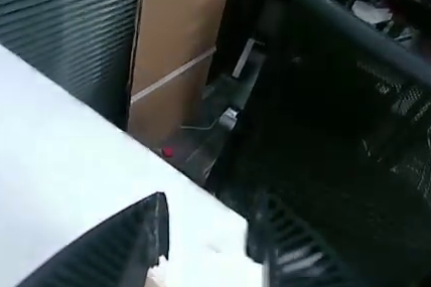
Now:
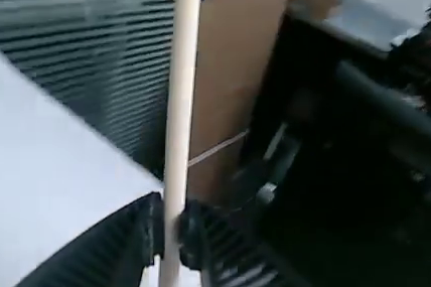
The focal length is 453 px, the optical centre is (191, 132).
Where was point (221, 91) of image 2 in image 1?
[182, 9]
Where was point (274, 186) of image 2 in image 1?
[235, 112]
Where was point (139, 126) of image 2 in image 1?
[96, 51]
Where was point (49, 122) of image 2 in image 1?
out of view
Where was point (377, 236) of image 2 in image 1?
[336, 162]
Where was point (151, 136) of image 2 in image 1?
[111, 61]
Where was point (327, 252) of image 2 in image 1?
[288, 178]
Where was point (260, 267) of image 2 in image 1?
on the gripper
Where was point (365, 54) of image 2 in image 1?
out of view
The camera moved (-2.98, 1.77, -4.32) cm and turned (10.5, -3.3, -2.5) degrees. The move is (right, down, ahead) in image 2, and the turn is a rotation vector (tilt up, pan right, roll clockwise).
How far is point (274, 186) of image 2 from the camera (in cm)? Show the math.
Same point in image 1: (235, 112)
Lens distortion: small
Without the rotation = (235, 112) rotated by (-10.5, 3.3, 2.5) degrees = (261, 198)
Shift in x = 261 - 274 = -13 px
Pixels from centre = 261 - 191 = 70 px
Depth = (focal length * move right - pixels from centre * move ahead) / shift = (453 * (-2.98) - 70 * (-4.32)) / (-13) = (-1349.94 - (-302.4)) / (-13) = -1047.54 / (-13) = 80.6 cm
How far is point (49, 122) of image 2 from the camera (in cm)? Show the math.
Same point in image 1: out of view, so can't triangulate
Depth by eye ~ 61.8 cm
